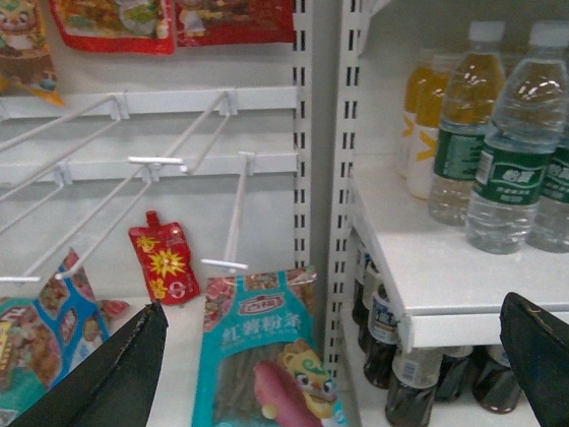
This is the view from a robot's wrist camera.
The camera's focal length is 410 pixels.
the teal packet located at [267, 404] alignment move from the gripper's centerline (meters; count right and up as positive): (-0.04, -0.37)
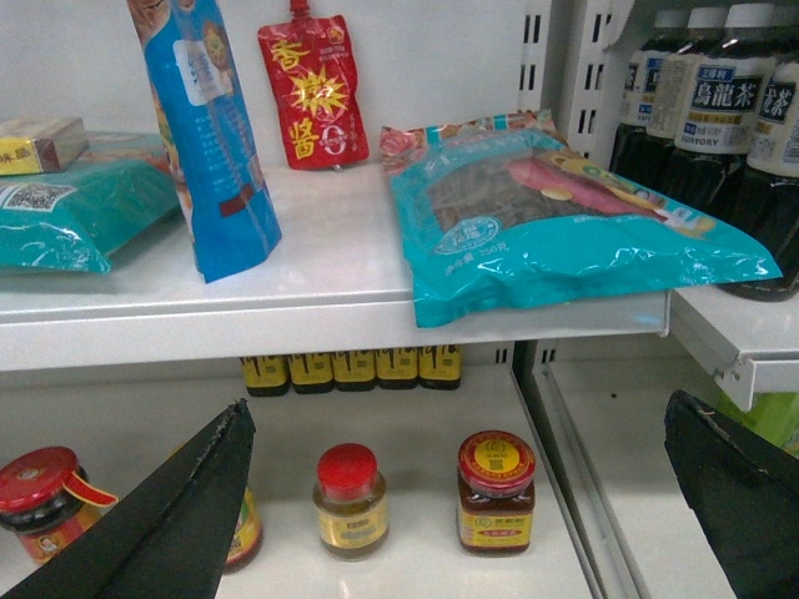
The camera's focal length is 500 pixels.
the bottle located at [730, 75] alignment move from the gripper's centerline (meters; count right and up as positive): (0.24, 0.03)
